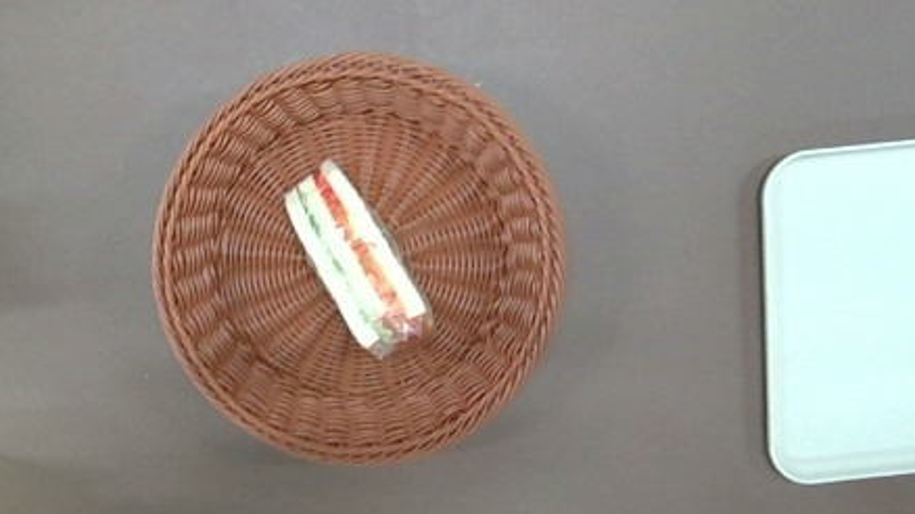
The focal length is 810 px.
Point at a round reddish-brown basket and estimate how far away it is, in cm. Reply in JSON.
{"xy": [446, 170], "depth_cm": 60.6}
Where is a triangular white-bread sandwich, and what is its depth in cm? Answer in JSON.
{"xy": [377, 295], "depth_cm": 51.4}
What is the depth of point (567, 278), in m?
0.633
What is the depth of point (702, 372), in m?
0.644
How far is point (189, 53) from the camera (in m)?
0.609
